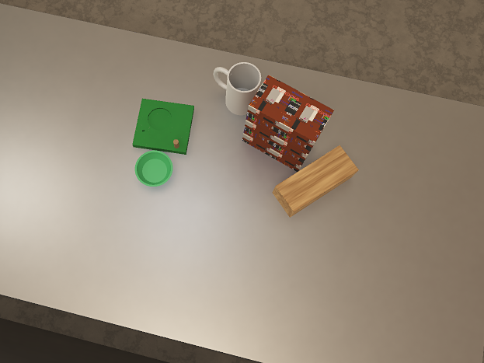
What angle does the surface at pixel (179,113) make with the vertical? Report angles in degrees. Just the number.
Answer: 90
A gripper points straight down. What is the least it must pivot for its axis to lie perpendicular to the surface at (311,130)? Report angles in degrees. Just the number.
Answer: 0
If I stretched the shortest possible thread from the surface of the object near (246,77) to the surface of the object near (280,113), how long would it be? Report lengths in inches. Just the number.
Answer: 0.6
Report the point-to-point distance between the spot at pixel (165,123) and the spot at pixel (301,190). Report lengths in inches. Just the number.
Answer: 12.3
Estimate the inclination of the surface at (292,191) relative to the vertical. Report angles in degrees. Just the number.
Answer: 90
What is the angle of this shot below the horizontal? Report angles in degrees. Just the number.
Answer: 73
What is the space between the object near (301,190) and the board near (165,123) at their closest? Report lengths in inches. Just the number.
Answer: 7.6
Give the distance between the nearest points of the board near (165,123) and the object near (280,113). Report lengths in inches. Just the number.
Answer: 4.3
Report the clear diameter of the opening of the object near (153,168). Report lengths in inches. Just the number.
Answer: 2.7
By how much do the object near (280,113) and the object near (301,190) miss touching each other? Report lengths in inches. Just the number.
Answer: 0.3
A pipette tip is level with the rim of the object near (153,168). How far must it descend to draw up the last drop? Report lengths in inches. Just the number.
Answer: 0.6
